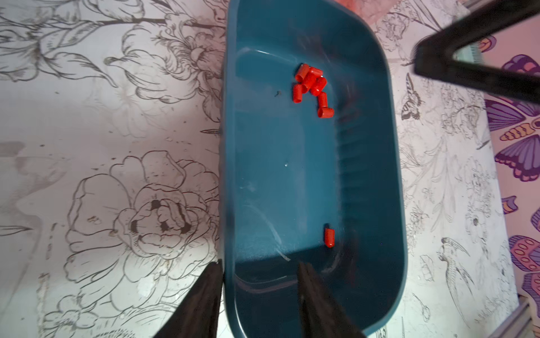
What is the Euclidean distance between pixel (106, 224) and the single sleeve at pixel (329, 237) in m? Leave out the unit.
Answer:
0.195
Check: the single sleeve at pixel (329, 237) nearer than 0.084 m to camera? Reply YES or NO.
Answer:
NO
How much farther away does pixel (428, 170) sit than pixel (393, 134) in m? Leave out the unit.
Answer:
0.146
